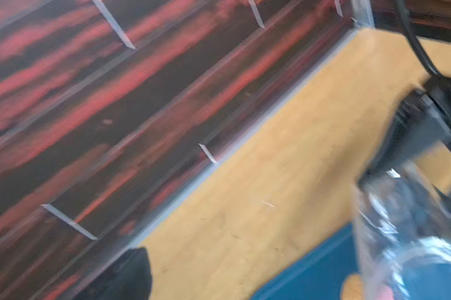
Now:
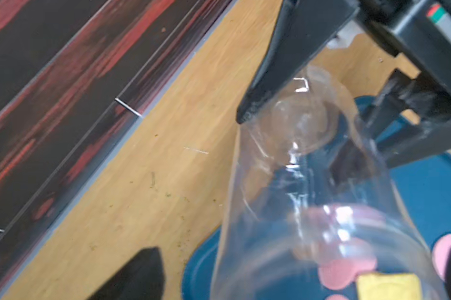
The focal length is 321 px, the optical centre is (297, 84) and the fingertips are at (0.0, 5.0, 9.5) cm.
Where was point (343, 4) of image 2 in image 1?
[442, 130]
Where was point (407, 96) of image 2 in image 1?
out of view
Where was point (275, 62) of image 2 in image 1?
[390, 155]
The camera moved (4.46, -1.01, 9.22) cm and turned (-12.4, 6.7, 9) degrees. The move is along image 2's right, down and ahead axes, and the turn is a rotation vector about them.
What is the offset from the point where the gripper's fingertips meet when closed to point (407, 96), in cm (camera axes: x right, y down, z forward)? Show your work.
Same point in image 1: out of view, so can't triangulate
Estimated depth ≈ 16.8 cm
Right of the camera = (x − centre x) × depth / focal length = (407 − 297) × 16.8 / 321 = 5.8 cm
Down from the camera = (y − centre y) × depth / focal length = (96 − 84) × 16.8 / 321 = 0.6 cm
From the fingertips = (right, down, depth) − fingertips = (5.8, 0.6, 16.8) − (0.0, 5.0, 9.5) = (5.8, -4.4, 7.3) cm
Is that point where the fingertips would close? no
